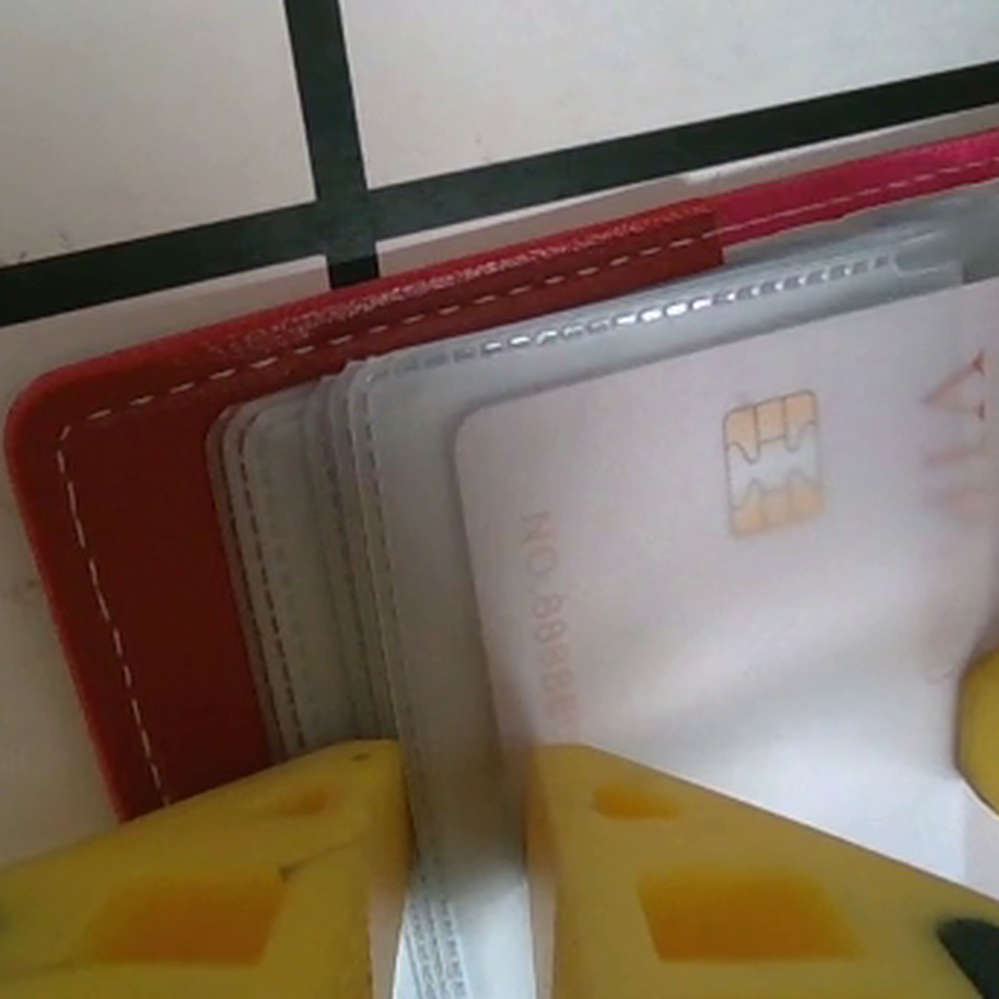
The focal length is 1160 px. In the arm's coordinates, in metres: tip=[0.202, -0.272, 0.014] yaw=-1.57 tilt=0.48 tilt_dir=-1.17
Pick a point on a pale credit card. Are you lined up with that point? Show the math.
Pale credit card: at (682, 633)
Where the gripper would land: (460, 796)
Error right in the image ≈ 0.018 m
Error up in the image ≈ 0.012 m
Image right, in the arm's axes = (cos(yaw), sin(yaw)) = (cos(-1.57), sin(-1.57)) = (0.001, -1.000)
Image up, in the arm's axes = (-sin(yaw), cos(yaw)) = (1.000, 0.001)
Move = error right × image right + error up × image up = 0.018 × (0.001, -1.000) + 0.012 × (1.000, 0.001) = (0.012, -0.018) m
Target = tip + move = (0.202, -0.272) + (0.012, -0.018) = (0.214, -0.290) m
Distance to move = √(0.012² + (-0.018)²) = 0.022 m
Lined up (within 0.02 m)? 0.022 ≥ 0.02, so no
